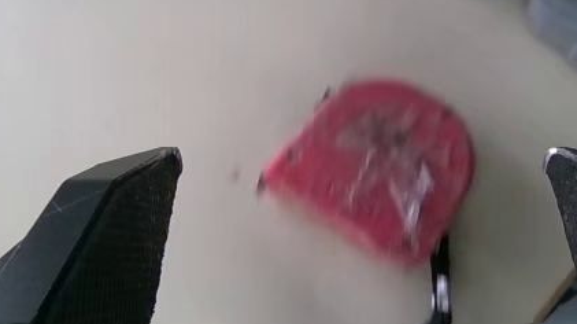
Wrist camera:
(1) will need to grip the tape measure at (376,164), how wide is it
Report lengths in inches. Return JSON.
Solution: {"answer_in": 2.2}
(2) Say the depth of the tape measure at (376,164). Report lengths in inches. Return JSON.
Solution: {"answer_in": 6.7}
